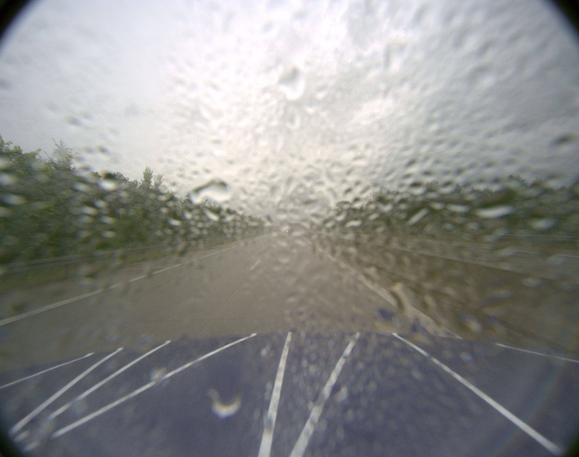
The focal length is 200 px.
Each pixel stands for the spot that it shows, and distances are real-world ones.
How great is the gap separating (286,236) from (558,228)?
72.0 feet

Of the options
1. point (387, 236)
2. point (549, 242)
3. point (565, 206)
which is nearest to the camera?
point (549, 242)

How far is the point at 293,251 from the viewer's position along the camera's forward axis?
14374 mm

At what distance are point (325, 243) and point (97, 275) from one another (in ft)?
48.3

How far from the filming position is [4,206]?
8813 millimetres

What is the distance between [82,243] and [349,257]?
605 inches

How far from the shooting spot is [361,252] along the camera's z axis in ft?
30.8

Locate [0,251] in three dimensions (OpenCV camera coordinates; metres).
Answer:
(-11.27, 0.82, 7.89)

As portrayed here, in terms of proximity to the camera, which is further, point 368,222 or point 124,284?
point 368,222

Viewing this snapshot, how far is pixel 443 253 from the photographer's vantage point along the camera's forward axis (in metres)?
12.3

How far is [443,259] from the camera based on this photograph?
1019 centimetres

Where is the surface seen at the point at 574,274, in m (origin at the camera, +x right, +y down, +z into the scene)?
(9.51, 1.47, 6.81)

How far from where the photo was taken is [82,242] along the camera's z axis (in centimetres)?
1184

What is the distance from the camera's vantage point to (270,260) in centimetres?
1043

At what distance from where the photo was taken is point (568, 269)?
7.30 m

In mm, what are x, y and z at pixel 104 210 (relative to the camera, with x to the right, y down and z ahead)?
(-11012, -1200, 12015)

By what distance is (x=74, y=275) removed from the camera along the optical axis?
8.31 meters

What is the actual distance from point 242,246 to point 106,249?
20558mm

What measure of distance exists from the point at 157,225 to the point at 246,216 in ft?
97.7

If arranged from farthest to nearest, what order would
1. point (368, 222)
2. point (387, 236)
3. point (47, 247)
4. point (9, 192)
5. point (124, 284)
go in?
point (368, 222)
point (387, 236)
point (47, 247)
point (9, 192)
point (124, 284)

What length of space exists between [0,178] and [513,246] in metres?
27.8

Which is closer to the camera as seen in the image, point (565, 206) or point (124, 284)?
point (124, 284)

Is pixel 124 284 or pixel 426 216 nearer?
pixel 124 284
